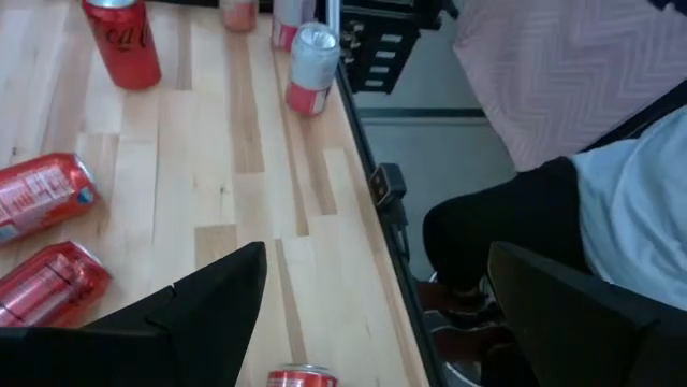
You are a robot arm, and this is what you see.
From the camera's view, does putting your hand on the right side of the red can at column 58, row 283 and pushing move the red can at column 58, row 283 toward the silver diet can at column 316, row 48?
No.
Sweeping your eyes across this photo in one direction, from which side, left or right, should you start so that the red can at column 58, row 283 is seen before the silver diet can at column 316, row 48?
Left.
Cropping away the lower part of the picture bit by bit, which of the red can at column 58, row 283 or the silver diet can at column 316, row 48 is the last to remain?
The silver diet can.
Suppose the red can at column 58, row 283 and the silver diet can at column 316, row 48 traded spots. Would the red can at column 58, row 283 then be nearer the camera than the silver diet can at column 316, row 48?
No.
